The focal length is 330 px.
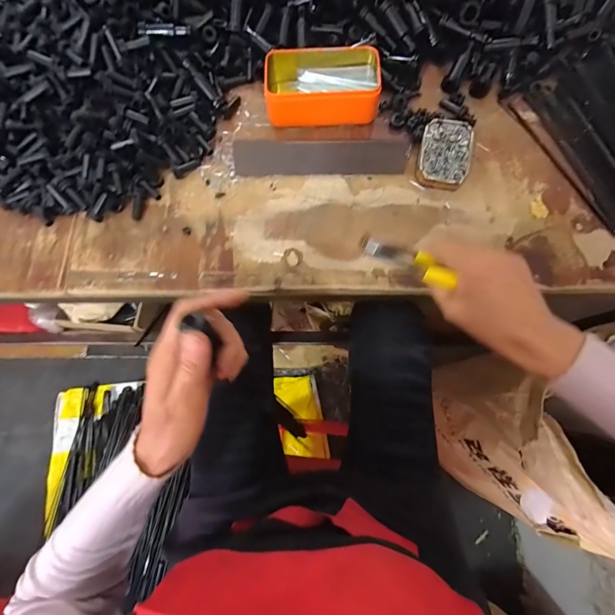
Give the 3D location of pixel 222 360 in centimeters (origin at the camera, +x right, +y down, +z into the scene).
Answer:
(-6.8, 4.2, 26.5)

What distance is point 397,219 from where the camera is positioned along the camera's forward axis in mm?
421

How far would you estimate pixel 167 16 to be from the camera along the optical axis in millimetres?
426

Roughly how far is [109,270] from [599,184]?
618 millimetres

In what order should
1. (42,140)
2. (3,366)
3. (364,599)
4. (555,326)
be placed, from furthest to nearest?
(3,366), (42,140), (555,326), (364,599)

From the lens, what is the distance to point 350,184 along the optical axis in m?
0.428

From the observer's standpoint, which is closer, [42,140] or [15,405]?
[42,140]

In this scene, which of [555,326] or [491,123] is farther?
[491,123]

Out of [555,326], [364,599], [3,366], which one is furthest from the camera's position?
[3,366]

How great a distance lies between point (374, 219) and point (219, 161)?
8.60 inches

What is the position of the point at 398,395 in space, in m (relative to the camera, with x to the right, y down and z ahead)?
(0.127, 0.123, 0.463)

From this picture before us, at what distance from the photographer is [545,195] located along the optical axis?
16.26 inches

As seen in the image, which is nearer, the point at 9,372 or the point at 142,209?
the point at 142,209

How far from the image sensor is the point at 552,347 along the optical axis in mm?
276

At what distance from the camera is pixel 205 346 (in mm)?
236

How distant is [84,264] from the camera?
41.3cm

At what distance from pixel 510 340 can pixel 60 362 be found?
4.391 ft

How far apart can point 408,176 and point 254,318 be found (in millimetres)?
289

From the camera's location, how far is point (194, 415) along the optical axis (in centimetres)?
24.8

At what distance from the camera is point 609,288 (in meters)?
0.387

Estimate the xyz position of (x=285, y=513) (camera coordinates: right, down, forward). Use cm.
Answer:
(-2.8, 26.0, 42.0)

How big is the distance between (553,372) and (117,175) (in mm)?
504

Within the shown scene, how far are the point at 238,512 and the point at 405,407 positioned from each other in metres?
0.264
